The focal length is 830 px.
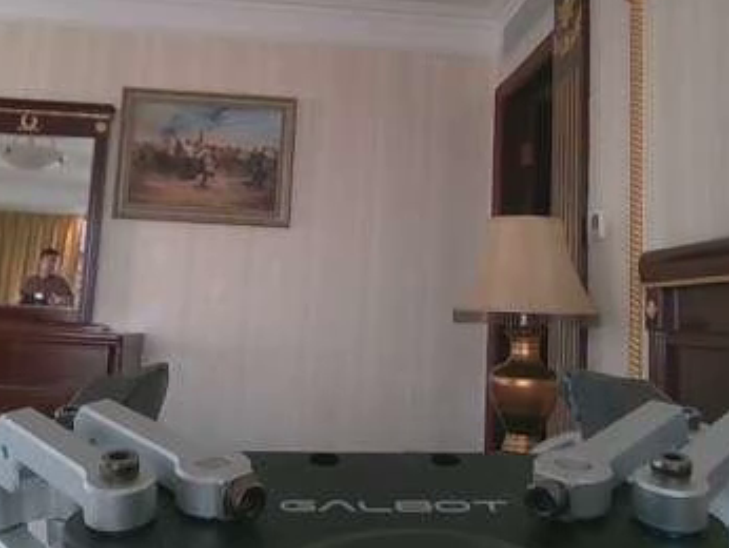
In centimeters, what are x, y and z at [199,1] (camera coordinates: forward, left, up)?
(372.6, 77.4, 127.8)

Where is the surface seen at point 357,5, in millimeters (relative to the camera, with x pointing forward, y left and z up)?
(3790, 34, 1268)

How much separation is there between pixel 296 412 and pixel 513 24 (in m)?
1.97

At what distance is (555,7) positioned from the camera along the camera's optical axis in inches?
115.54

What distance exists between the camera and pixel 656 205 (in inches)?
85.25

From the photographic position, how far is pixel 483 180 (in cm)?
384.5

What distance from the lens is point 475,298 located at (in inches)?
98.29

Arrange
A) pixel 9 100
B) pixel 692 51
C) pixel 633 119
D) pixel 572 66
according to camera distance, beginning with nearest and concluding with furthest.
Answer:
1. pixel 692 51
2. pixel 633 119
3. pixel 572 66
4. pixel 9 100

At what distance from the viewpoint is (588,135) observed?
2665 mm

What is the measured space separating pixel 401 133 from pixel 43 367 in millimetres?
1854

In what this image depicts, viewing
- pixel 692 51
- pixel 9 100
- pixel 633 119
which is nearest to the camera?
pixel 692 51

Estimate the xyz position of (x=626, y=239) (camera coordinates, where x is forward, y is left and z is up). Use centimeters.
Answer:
(233.4, -72.9, 10.1)

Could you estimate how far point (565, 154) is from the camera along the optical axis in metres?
2.82

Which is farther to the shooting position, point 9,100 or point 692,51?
point 9,100

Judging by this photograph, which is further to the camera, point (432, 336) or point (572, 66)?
point (432, 336)

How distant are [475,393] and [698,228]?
1952mm

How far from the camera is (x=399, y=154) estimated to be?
381.1 cm

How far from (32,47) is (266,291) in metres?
1.56

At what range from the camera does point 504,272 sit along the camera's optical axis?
2450 mm

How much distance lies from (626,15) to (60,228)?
2.50 metres

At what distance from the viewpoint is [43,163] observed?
3588 millimetres

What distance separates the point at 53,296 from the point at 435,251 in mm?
1709
